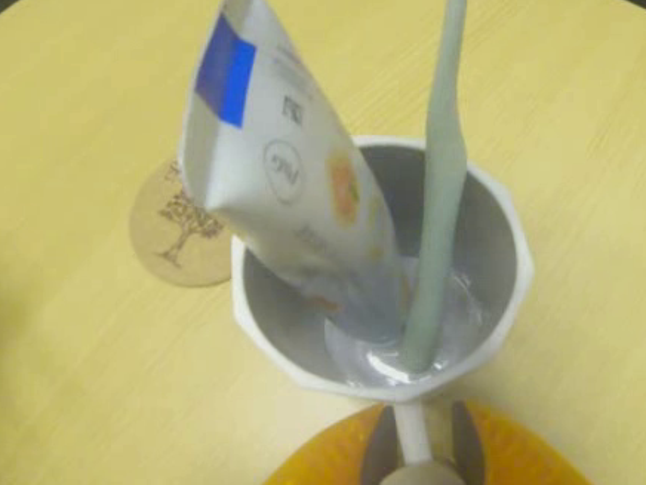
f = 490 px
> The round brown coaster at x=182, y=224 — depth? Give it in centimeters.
25.1 centimeters
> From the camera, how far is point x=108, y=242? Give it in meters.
0.255 meters
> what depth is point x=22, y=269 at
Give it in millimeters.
258 millimeters
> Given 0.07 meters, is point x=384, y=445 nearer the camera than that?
no
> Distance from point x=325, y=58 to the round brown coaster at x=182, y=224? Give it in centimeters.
15.1 centimeters
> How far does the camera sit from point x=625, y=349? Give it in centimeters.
17.9 centimeters
